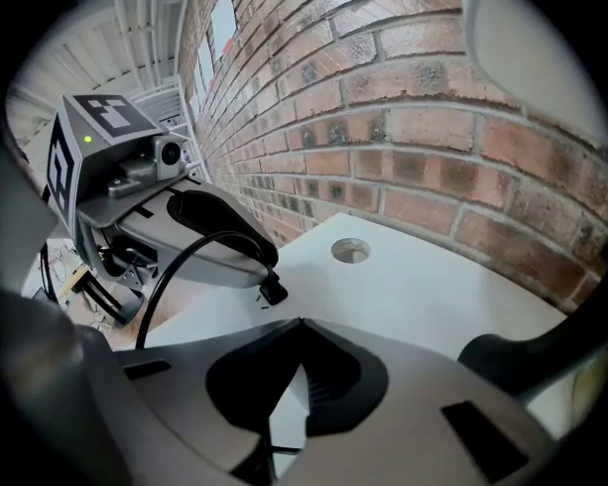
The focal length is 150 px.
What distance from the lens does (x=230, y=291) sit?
184 millimetres

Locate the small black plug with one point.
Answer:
(272, 288)

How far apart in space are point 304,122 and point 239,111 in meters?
0.343

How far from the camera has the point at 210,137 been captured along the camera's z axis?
2.562 feet

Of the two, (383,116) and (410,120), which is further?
(383,116)

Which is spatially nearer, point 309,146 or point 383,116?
point 383,116

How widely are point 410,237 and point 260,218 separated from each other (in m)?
0.685

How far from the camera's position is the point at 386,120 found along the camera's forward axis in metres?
0.156

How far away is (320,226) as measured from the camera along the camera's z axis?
28.1cm

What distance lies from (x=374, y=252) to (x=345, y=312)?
0.333ft

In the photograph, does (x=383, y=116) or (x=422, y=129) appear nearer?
(x=422, y=129)

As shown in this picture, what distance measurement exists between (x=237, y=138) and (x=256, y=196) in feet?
0.870

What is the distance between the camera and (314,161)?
11.68 inches

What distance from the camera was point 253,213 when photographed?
2.641 feet

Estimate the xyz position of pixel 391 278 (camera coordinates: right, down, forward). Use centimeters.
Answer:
(10.4, 4.2, 16.0)

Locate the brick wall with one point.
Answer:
(414, 121)

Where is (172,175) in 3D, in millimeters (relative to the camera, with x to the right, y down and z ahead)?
(-104, -54, 89)

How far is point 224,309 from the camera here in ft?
0.529

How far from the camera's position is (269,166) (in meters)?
0.440
